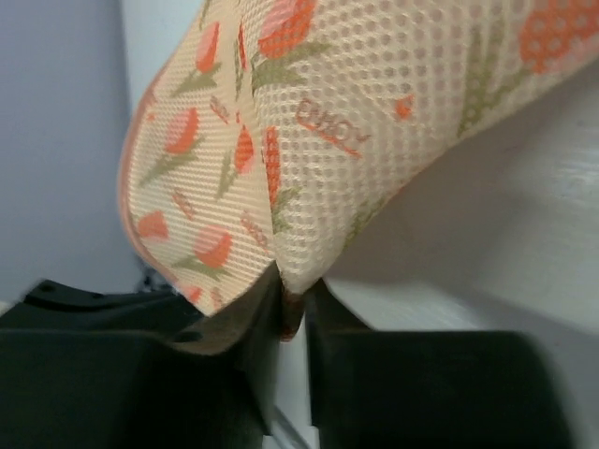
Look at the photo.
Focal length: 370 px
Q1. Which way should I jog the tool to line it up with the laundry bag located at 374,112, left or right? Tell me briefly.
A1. For alignment with the laundry bag located at 374,112, the direction of travel is right.

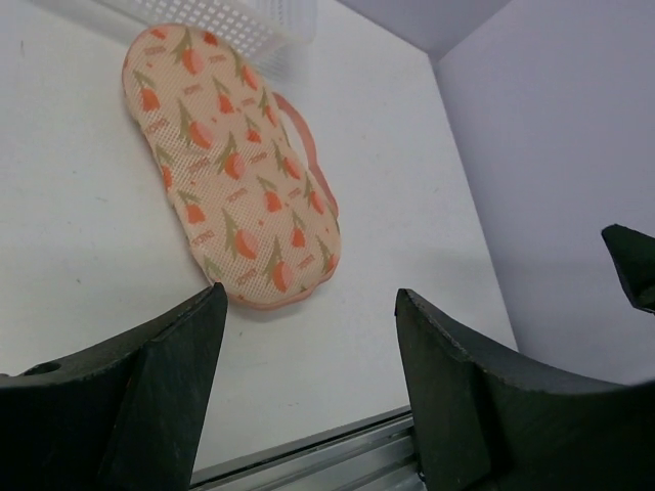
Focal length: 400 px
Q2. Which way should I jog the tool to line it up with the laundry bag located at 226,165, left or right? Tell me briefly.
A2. For alignment with the laundry bag located at 226,165, the direction of travel is left.

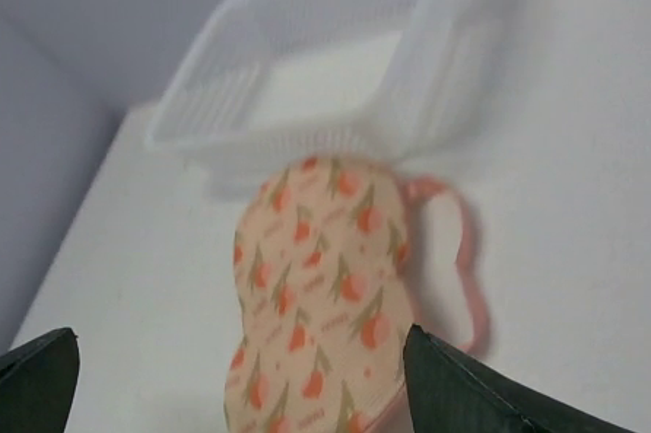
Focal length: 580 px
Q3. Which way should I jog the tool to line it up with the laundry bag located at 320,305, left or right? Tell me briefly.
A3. For alignment with the laundry bag located at 320,305, the direction of travel is right.

